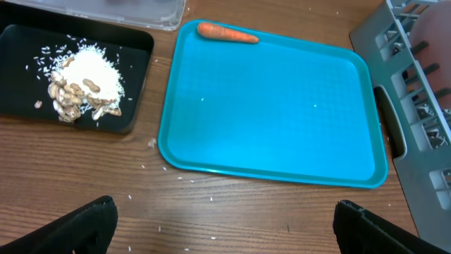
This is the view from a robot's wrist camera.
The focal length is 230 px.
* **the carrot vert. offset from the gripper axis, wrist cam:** up 0.045 m
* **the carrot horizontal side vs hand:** left
